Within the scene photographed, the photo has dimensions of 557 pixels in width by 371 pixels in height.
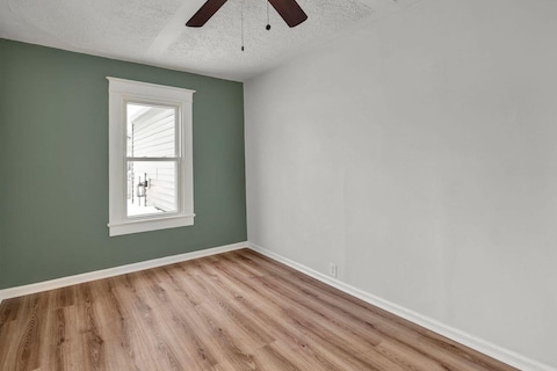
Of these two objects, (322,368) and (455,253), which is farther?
(455,253)

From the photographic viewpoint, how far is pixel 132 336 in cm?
197

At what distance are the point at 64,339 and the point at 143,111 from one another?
2818mm

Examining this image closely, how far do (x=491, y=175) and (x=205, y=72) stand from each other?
331 cm

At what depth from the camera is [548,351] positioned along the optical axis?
191 cm

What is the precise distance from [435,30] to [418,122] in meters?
0.69

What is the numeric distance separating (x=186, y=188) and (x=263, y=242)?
1.39 meters

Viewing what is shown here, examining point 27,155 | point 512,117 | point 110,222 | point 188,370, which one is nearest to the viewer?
point 188,370

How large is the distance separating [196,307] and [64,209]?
1.87 meters

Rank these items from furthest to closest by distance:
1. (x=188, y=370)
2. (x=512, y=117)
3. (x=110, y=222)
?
1. (x=110, y=222)
2. (x=512, y=117)
3. (x=188, y=370)

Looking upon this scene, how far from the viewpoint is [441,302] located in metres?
2.32

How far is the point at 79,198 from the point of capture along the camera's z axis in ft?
9.24

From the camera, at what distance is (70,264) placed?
274 cm

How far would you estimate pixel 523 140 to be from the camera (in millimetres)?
1953

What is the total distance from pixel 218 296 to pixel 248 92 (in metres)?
2.95

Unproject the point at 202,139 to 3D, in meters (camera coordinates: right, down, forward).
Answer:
(-1.14, -0.67, 3.81)

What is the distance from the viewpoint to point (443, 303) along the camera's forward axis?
91.0 inches

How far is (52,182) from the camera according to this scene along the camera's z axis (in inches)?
104

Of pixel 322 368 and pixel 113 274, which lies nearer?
pixel 322 368

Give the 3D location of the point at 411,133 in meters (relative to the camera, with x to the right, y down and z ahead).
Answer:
(1.07, -0.43, 2.44)

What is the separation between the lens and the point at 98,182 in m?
2.94

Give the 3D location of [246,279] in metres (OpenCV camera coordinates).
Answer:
(-0.40, 1.09, 3.11)
